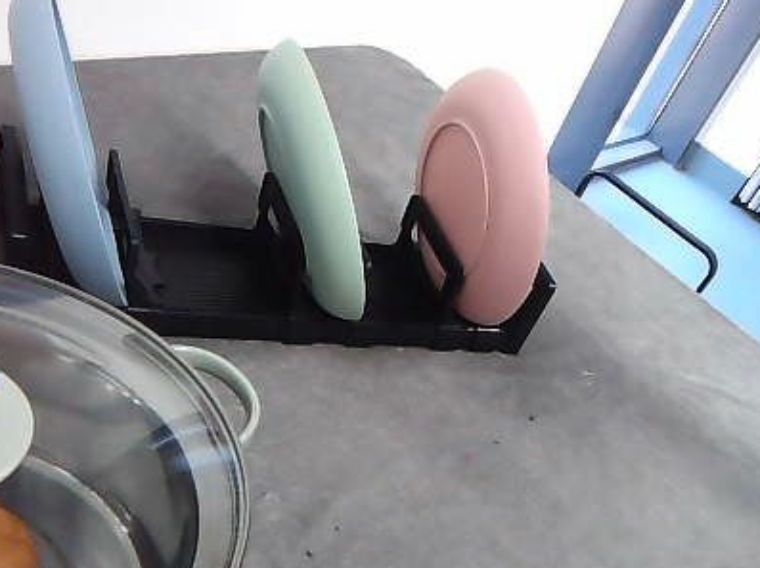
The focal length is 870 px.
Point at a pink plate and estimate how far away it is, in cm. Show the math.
Location: (477, 217)
Opposite edges: (476, 71), (492, 323)
Apparent span = sqrt((492 - 476)**2 + (323 - 71)**2) = 253 px
True span ~ 19.4 cm
Distance = focal length * true span / apparent span = 870 * 19.4 / 253 = 66.7 cm
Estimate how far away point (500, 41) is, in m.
1.41
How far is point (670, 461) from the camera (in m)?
0.75
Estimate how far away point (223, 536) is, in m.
0.36
